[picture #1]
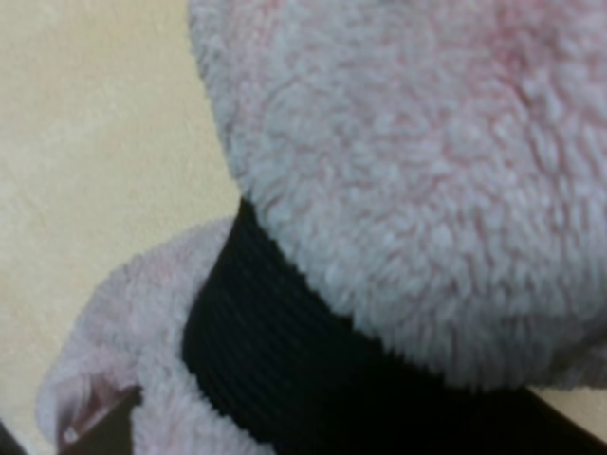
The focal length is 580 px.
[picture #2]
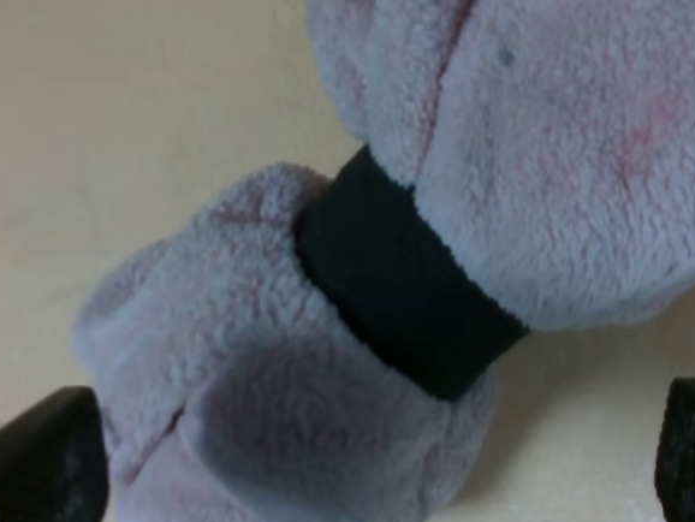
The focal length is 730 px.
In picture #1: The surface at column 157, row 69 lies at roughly 0.213 m from the camera.
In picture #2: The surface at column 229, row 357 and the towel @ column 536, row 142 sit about 0.072 m from each other.
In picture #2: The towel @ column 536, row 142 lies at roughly 0.130 m from the camera.
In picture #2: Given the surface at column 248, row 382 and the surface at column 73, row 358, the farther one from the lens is the surface at column 73, row 358.
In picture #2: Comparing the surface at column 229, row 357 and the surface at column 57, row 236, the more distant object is the surface at column 57, row 236.
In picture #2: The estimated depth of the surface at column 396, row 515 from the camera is 0.153 m.
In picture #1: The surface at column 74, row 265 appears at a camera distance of 0.231 m.
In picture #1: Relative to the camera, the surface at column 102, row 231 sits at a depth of 0.226 m.
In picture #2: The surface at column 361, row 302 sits 0.147 m from the camera.
